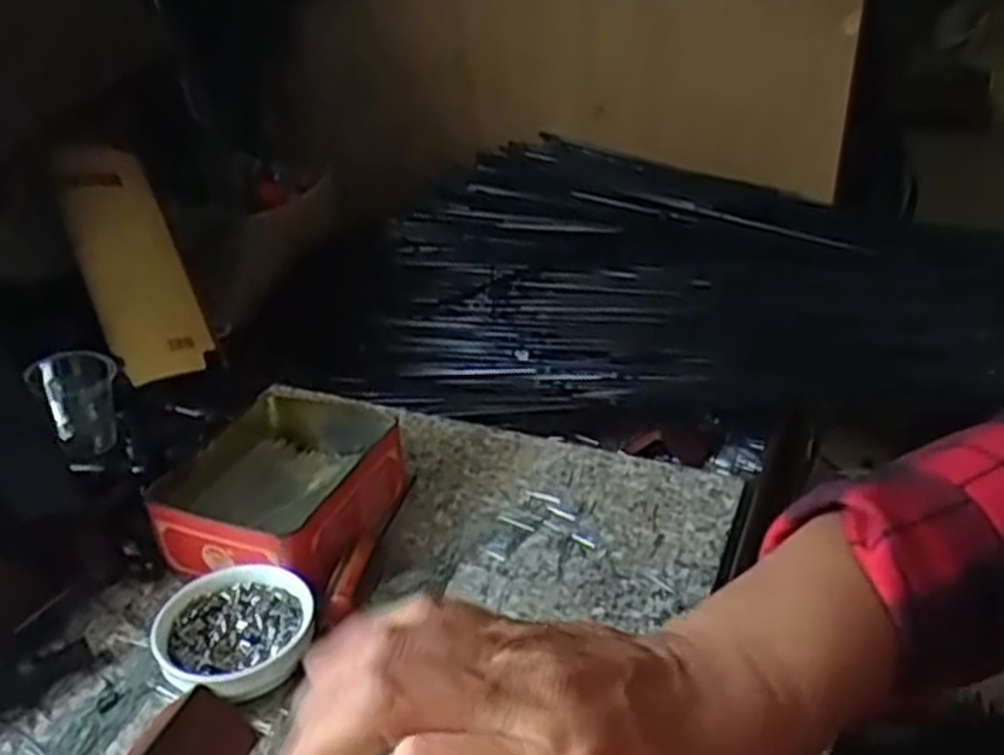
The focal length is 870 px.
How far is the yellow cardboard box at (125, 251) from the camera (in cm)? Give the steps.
Opposite edges: (82, 145), (174, 377)
Physical size ≈ 18.8 cm
Size in the image = sqrt((174 - 82)^2 + (377 - 145)^2) = 250 px
Depth = focal length * physical size / size in the image = 870 * 18.8 / 250 = 65.4 cm
